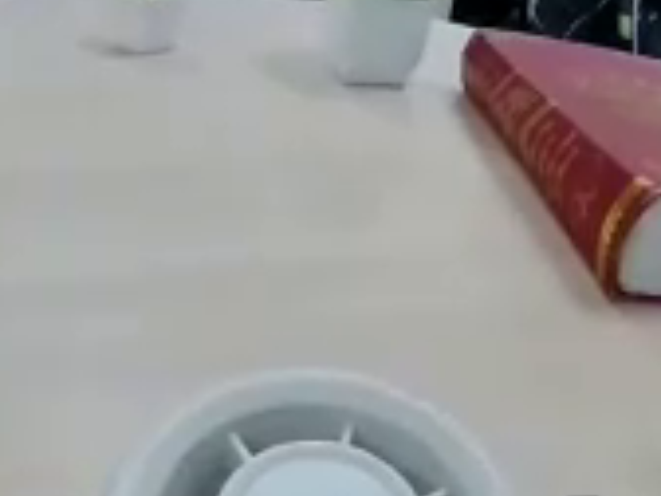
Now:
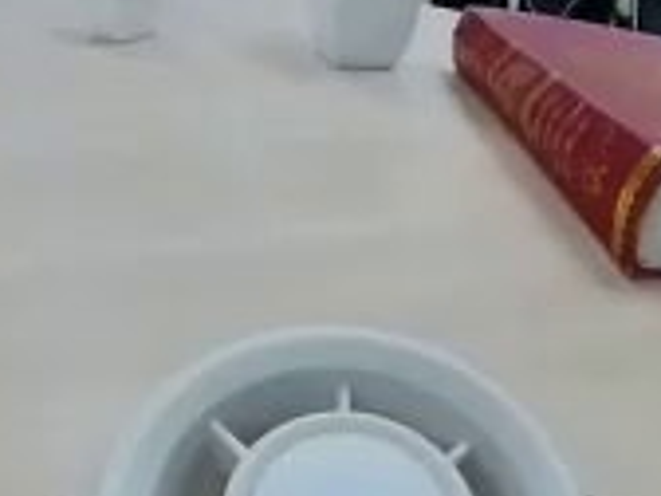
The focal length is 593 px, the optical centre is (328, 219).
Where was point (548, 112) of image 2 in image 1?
[544, 137]
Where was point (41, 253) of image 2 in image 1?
[61, 260]
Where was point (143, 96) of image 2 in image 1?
[161, 109]
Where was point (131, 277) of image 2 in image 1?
[143, 285]
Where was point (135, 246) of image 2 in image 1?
[148, 256]
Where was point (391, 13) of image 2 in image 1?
[402, 32]
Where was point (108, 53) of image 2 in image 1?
[124, 64]
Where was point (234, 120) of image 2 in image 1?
[245, 136]
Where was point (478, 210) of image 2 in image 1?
[471, 231]
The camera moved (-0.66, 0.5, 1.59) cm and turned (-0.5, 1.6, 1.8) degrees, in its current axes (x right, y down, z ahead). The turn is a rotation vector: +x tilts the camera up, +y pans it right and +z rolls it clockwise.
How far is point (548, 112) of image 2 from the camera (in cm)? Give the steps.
In image 1: (544, 137)
Lens distortion: too large to triangulate
Depth ≈ 28.0 cm
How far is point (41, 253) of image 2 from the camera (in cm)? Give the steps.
In image 1: (61, 260)
Lens distortion: too large to triangulate
Depth ≈ 19.0 cm
